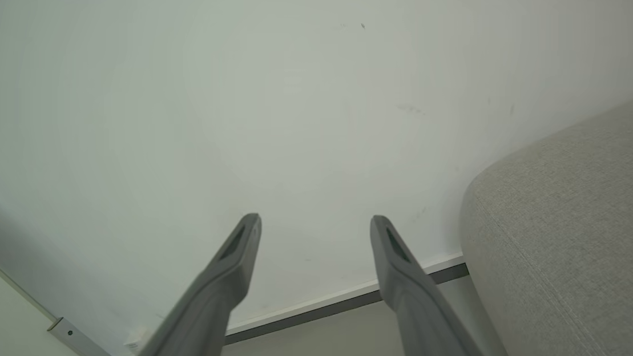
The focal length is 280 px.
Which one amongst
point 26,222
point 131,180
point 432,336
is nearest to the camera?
point 432,336

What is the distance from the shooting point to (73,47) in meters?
0.55

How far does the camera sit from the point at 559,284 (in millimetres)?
224

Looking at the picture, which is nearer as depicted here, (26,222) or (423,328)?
(423,328)

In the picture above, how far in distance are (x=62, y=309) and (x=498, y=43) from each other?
1.44m

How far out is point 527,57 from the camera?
18.73 inches

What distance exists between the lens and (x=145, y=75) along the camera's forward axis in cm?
55.5

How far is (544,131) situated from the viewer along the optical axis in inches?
20.40

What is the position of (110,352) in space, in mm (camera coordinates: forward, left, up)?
(959, 785, -659)

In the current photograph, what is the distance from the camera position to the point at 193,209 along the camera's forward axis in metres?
0.67

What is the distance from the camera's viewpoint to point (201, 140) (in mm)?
598

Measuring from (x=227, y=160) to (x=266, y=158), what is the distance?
0.09 meters

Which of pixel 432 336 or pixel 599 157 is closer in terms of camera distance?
pixel 432 336

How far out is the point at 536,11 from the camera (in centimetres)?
44.9

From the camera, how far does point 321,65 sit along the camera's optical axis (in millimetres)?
518

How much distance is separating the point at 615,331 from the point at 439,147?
1.369ft

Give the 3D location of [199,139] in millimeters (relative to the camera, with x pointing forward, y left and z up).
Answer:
(597, 251, 82)

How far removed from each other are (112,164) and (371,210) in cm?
61.3

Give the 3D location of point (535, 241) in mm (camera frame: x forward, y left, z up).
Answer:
(270, -224, -65)

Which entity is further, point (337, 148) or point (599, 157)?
point (337, 148)

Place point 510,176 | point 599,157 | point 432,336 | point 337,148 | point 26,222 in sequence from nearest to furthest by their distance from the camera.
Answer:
point 432,336 → point 599,157 → point 510,176 → point 337,148 → point 26,222

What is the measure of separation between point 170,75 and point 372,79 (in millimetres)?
386

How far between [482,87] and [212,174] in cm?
57.0
